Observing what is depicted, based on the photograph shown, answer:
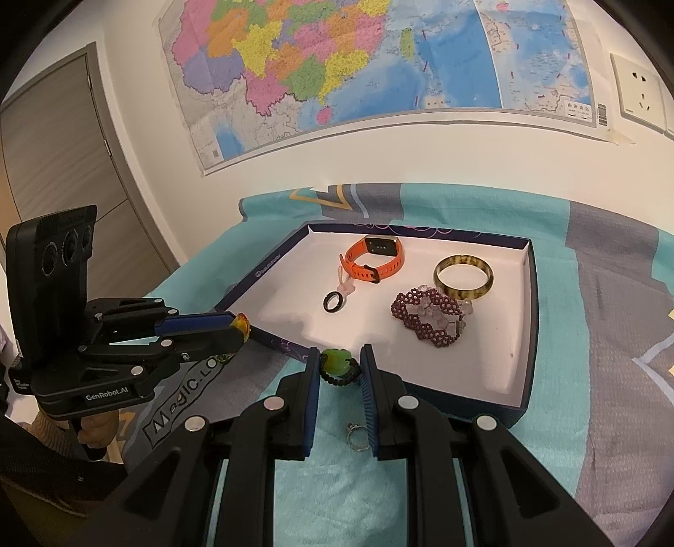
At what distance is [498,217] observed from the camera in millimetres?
293

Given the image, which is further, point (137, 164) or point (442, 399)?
point (137, 164)

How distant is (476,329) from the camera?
0.191 metres

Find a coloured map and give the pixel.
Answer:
[337, 63]

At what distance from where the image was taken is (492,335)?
18.1cm

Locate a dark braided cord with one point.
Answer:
[337, 364]

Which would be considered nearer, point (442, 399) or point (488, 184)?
point (442, 399)

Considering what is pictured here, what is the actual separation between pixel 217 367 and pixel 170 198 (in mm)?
1090

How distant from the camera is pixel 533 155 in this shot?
22.5 centimetres

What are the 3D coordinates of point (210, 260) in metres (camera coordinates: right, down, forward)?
(-0.253, -0.061, 0.465)

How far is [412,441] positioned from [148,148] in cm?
131.9

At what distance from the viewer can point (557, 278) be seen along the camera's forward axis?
195 millimetres

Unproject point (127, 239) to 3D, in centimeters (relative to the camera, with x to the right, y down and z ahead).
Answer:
(-112.6, -27.6, 102.1)

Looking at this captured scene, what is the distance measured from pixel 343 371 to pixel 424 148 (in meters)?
0.336

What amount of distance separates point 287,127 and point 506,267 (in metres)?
0.438

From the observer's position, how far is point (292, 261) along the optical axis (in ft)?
1.115

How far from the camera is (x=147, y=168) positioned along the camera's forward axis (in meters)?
0.919

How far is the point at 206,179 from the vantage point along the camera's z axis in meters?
0.684

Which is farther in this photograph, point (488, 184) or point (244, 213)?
point (244, 213)
